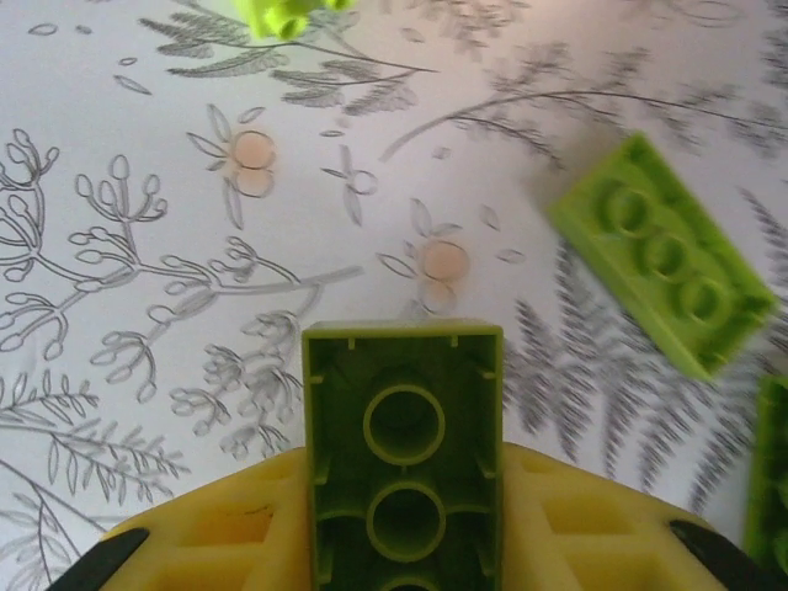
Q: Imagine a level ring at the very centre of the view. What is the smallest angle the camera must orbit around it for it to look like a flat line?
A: 81 degrees
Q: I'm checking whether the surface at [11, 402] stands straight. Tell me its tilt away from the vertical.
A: 90 degrees
